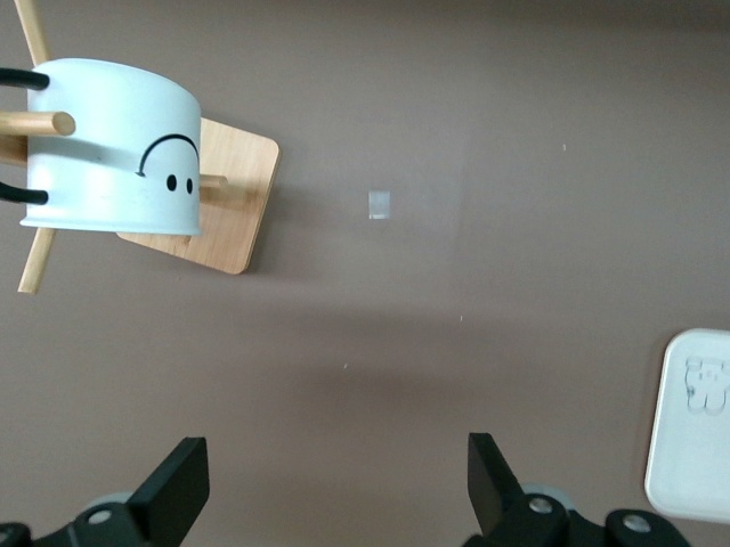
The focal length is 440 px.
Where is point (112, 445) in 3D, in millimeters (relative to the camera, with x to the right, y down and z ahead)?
(-315, 205, 538)

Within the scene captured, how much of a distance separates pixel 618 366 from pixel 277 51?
53.1cm

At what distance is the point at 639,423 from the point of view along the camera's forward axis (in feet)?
1.675

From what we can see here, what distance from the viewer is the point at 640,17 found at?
479mm

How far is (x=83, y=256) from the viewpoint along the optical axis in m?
0.524

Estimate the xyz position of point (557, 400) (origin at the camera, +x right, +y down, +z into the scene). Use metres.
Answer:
(0.220, 0.143, 0.513)

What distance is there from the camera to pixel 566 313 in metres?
0.505

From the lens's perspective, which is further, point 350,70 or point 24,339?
point 24,339

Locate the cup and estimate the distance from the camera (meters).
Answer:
(115, 148), 0.226 meters

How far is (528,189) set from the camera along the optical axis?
497 mm

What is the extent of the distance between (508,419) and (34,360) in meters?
0.576

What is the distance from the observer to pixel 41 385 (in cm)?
53.7

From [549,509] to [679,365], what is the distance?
51.1cm

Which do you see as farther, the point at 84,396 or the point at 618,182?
the point at 84,396

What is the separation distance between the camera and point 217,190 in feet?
1.654

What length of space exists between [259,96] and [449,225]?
26.2 cm

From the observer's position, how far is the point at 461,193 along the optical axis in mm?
500
